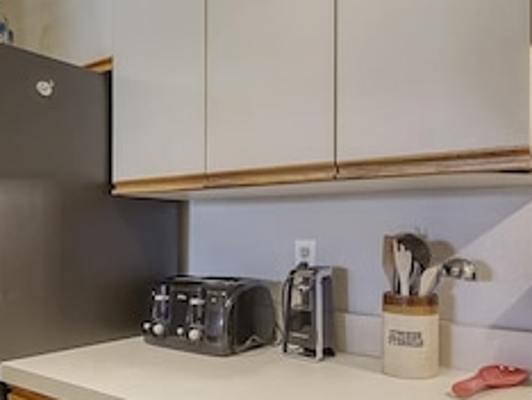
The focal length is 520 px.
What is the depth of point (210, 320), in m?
1.508
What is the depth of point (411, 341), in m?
1.227
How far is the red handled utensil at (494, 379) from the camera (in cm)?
112.6
